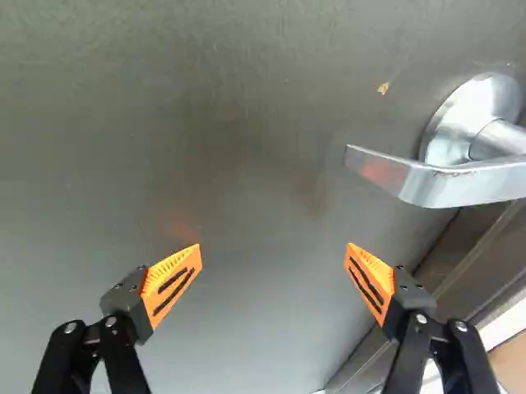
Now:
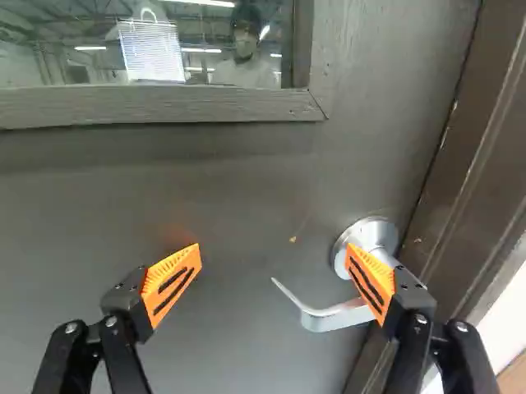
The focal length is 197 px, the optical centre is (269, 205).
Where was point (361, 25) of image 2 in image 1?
out of view
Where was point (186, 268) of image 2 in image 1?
on the gripper
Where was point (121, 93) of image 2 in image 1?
out of view
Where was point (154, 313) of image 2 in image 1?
on the gripper
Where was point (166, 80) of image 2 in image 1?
out of view
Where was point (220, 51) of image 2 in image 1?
out of view
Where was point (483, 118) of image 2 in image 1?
out of view
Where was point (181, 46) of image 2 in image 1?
out of view
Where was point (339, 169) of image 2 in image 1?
out of view
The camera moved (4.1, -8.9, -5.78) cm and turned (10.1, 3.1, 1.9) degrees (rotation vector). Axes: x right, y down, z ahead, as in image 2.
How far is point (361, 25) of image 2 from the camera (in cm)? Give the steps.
In image 1: out of view, so can't triangulate
Depth ≈ 13.4 cm
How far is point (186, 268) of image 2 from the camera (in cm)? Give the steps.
In image 1: it moves with the camera, so can't triangulate
Depth ≈ 16.1 cm
